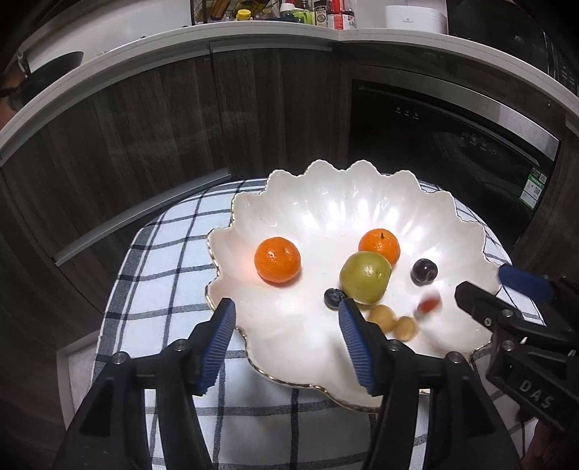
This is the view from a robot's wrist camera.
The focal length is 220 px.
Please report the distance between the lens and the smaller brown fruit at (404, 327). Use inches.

It's roughly 6.3 inches from the lens.

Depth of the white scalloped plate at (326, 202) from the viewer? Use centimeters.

Approximately 28.2 centimeters.

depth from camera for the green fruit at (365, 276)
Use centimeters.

Around 17.4 centimeters.

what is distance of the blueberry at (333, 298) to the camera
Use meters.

Its depth is about 0.193 meters.

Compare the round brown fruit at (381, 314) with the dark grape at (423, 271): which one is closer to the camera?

The round brown fruit is in front.

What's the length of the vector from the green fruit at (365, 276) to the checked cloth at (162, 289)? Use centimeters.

approx 21.6 centimeters

